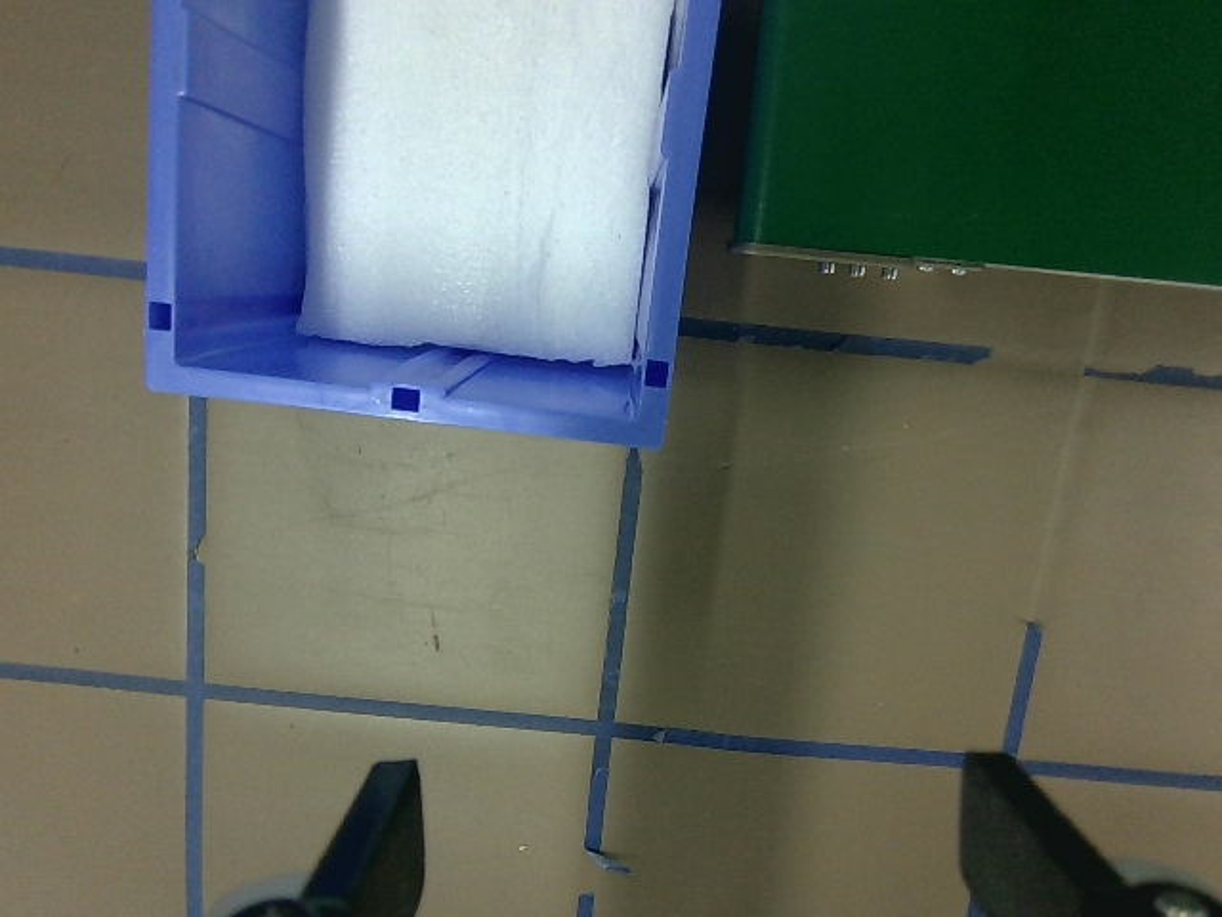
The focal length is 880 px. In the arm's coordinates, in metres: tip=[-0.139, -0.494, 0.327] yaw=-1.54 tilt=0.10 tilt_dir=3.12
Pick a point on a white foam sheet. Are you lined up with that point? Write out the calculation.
White foam sheet: at (482, 132)
Spot straight below the gripper: (642, 446)
Offset right in the image ≈ -0.075 m
Offset up in the image ≈ 0.158 m
Image right, in the arm's axes = (cos(yaw), sin(yaw)) = (cos(-1.54), sin(-1.54)) = (0.031, -1.000)
Image up, in the arm's axes = (-sin(yaw), cos(yaw)) = (1.000, 0.031)
Move = offset right × image right + offset up × image up = -0.075 × (0.031, -1.000) + 0.158 × (1.000, 0.031) = (0.156, 0.080) m
New position = tip + move = (-0.139, -0.494) + (0.156, 0.080) = (0.017, -0.414) m
Length of the move = √(0.156² + 0.080²) = 0.175 m
Lined up (within 0.02 m)? 0.175 ≥ 0.02, so no
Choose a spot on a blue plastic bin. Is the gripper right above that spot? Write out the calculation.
Blue plastic bin: at (226, 176)
Spot straight below the gripper: (642, 446)
Offset right in the image ≈ -0.170 m
Offset up in the image ≈ 0.132 m
Image right, in the arm's axes = (cos(yaw), sin(yaw)) = (cos(-1.54), sin(-1.54)) = (0.031, -1.000)
Image up, in the arm's axes = (-sin(yaw), cos(yaw)) = (1.000, 0.031)
Move = offset right × image right + offset up × image up = -0.170 × (0.031, -1.000) + 0.132 × (1.000, 0.031) = (0.127, 0.174) m
New position = tip + move = (-0.139, -0.494) + (0.127, 0.174) = (-0.012, -0.320) m
Length of the move = √(0.127² + 0.174²) = 0.215 m
Lined up (within 0.02 m)? 0.215 ≥ 0.02, so no
